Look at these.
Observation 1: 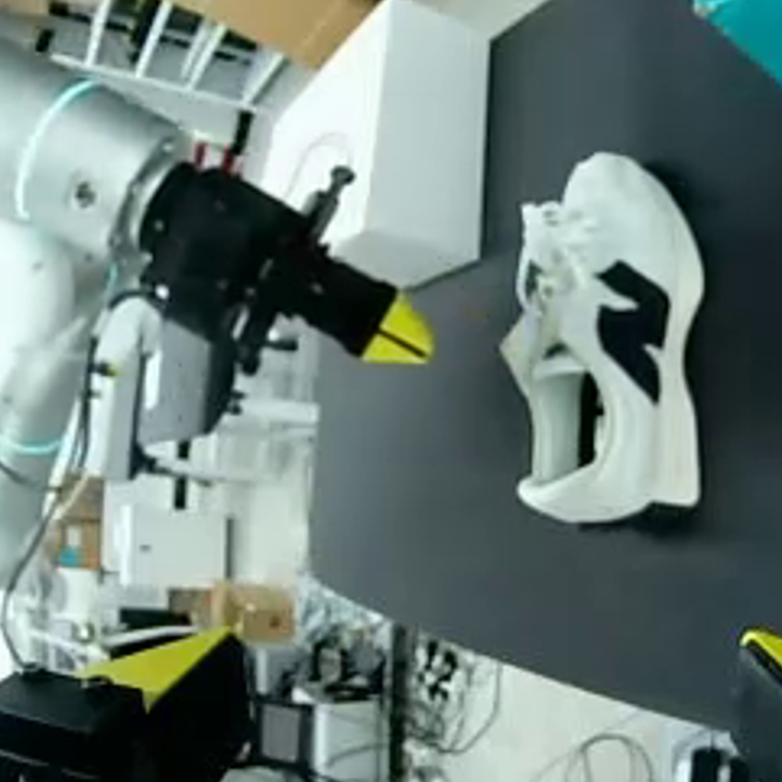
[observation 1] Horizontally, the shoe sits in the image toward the right.
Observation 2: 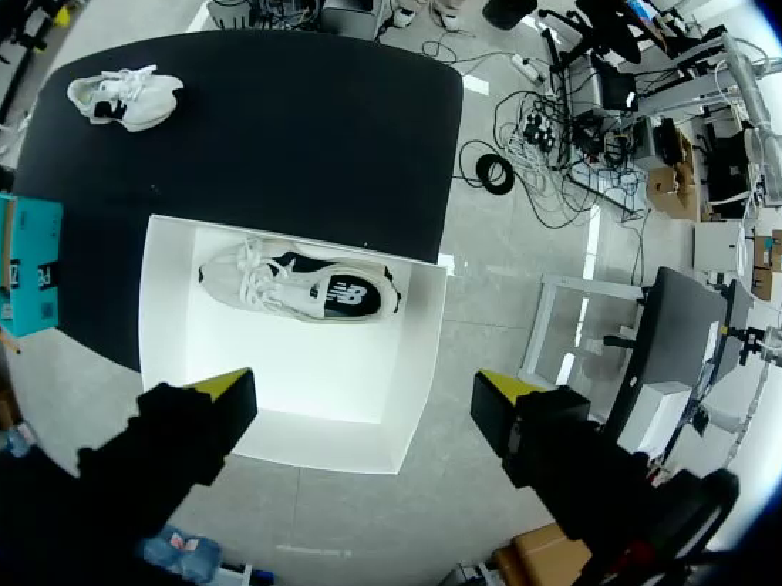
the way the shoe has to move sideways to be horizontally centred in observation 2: right.
